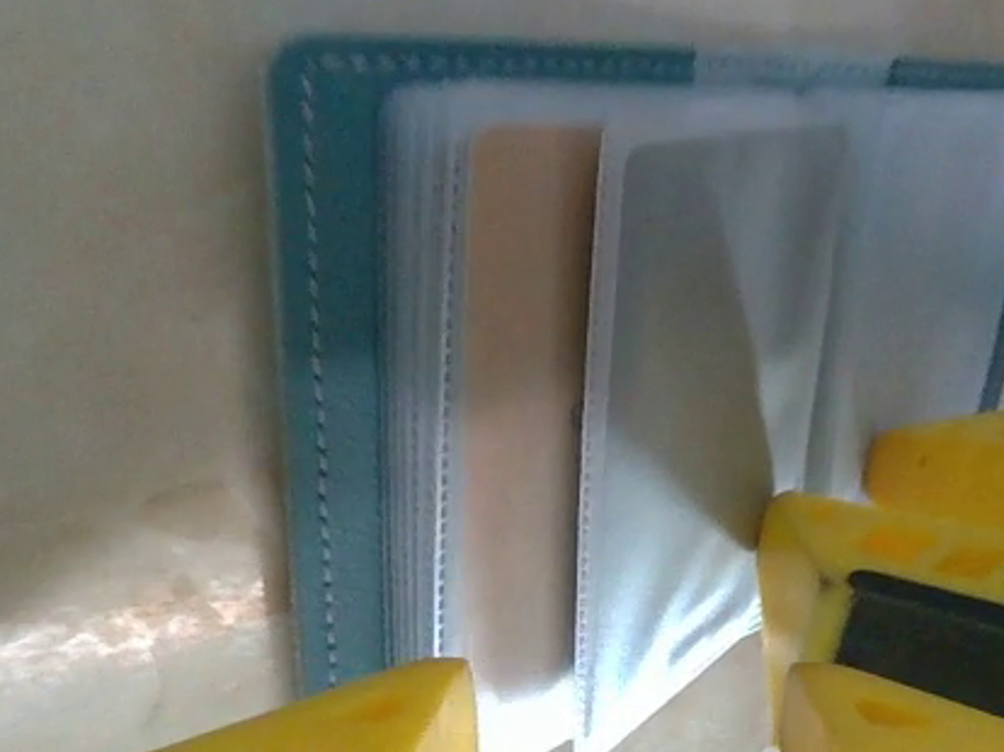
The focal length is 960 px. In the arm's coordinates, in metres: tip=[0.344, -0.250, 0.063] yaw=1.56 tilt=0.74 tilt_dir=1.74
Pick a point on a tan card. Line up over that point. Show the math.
Tan card: pixel (520, 401)
Where the gripper would land: (425, 556)
Error right in the image ≈ 0.015 m
Error up in the image ≈ 0.017 m
Image right, in the arm's axes = (cos(yaw), sin(yaw)) = (cos(1.56), sin(1.56)) = (0.011, 1.000)
Image up, in the arm's axes = (-sin(yaw), cos(yaw)) = (-1.000, 0.011)
Move = error right × image right + error up × image up = 0.015 × (0.011, 1.000) + 0.017 × (-1.000, 0.011) = (-0.017, 0.015) m
New position = tip + move = (0.344, -0.250) + (-0.017, 0.015) = (0.327, -0.235) m
Length of the move = √((-0.017)² + 0.015²) = 0.023 m
Lined up to begin with (within 0.02 m)? 0.023 ≥ 0.02, so no
